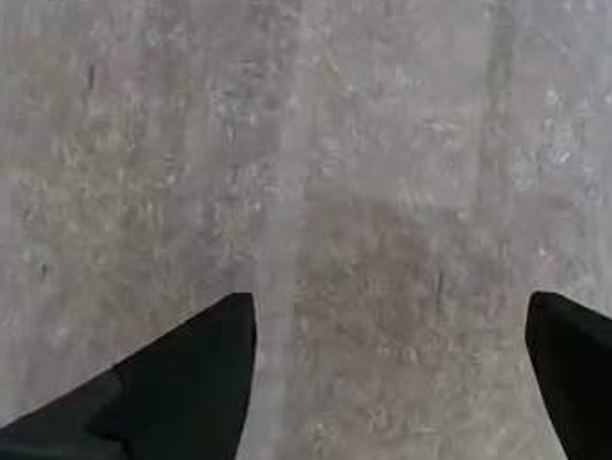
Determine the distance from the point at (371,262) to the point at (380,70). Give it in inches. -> 2.1 inches
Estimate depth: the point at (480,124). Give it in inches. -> 6.3 inches
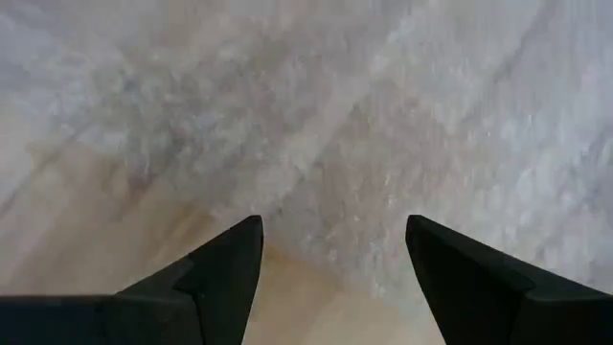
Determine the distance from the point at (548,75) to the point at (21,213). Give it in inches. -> 10.3 inches
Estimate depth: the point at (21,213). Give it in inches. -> 4.7 inches
